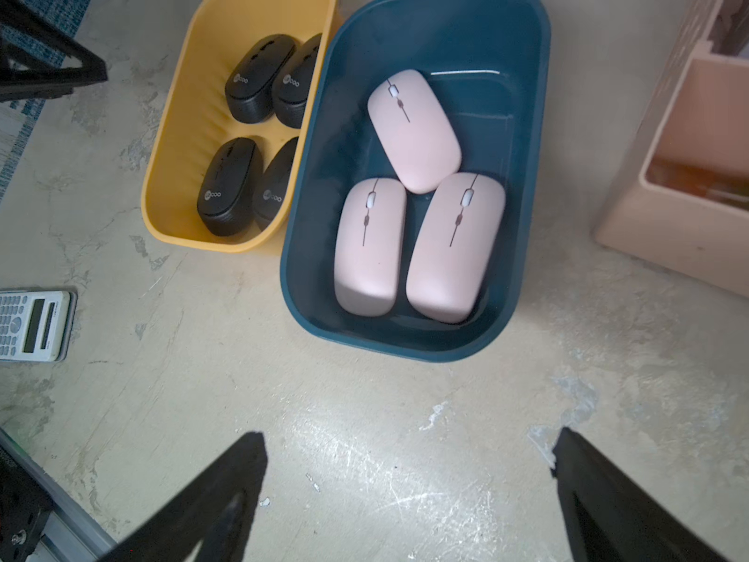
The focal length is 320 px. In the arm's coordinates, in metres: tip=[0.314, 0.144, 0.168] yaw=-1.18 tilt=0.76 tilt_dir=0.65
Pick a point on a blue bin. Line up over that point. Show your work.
Blue bin: pixel (475, 45)
Spot straight below the gripper: (458, 405)
Error right in the picture ≈ 0.027 m
Error up in the picture ≈ 0.263 m
Picture right, in the arm's axes = (cos(yaw), sin(yaw)) = (cos(-1.18), sin(-1.18)) = (0.381, -0.925)
Picture up, in the arm's axes = (-sin(yaw), cos(yaw)) = (0.925, 0.381)
Move = error right × picture right + error up × picture up = 0.027 × (0.381, -0.925) + 0.263 × (0.925, 0.381) = (0.254, 0.075) m
Target = tip + move = (0.314, 0.144) + (0.254, 0.075) = (0.568, 0.219) m
Distance to move = √(0.254² + 0.075²) = 0.265 m
Lined up before moving (within 0.02 m)? 0.265 ≥ 0.02, so no
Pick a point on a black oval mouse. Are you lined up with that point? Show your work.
Black oval mouse: pixel (247, 88)
Spot straight below the gripper: (458, 405)
Error right in the picture ≈ -0.201 m
Error up in the picture ≈ 0.283 m
Picture right, in the arm's axes = (cos(yaw), sin(yaw)) = (cos(-1.18), sin(-1.18)) = (0.381, -0.925)
Picture up, in the arm's axes = (-sin(yaw), cos(yaw)) = (0.925, 0.381)
Move = error right × picture right + error up × picture up = -0.201 × (0.381, -0.925) + 0.283 × (0.925, 0.381) = (0.185, 0.294) m
Target = tip + move = (0.314, 0.144) + (0.185, 0.294) = (0.499, 0.438) m
Distance to move = √(0.185² + 0.294²) = 0.347 m
Lined up (within 0.02 m)? 0.347 ≥ 0.02, so no
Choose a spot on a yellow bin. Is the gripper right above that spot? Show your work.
Yellow bin: pixel (228, 24)
Spot straight below the gripper: (458, 405)
Error right in the picture ≈ -0.223 m
Error up in the picture ≈ 0.350 m
Picture right, in the arm's axes = (cos(yaw), sin(yaw)) = (cos(-1.18), sin(-1.18)) = (0.381, -0.925)
Picture up, in the arm's axes = (-sin(yaw), cos(yaw)) = (0.925, 0.381)
Move = error right × picture right + error up × picture up = -0.223 × (0.381, -0.925) + 0.350 × (0.925, 0.381) = (0.239, 0.340) m
Target = tip + move = (0.314, 0.144) + (0.239, 0.340) = (0.553, 0.484) m
Distance to move = √(0.239² + 0.340²) = 0.416 m
Lined up (within 0.02 m)? 0.416 ≥ 0.02, so no
